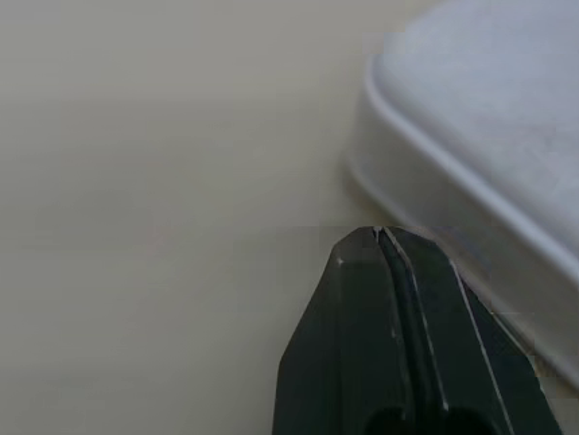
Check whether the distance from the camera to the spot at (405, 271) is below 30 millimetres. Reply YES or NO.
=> NO
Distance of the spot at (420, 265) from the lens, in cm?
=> 7.0 centimetres, roughly.
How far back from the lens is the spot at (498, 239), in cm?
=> 8.1 centimetres.
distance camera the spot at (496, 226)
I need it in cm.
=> It's about 7.9 centimetres away.
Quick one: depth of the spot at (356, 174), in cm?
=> That's 10.3 centimetres.
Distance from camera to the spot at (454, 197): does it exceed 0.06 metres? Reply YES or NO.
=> YES
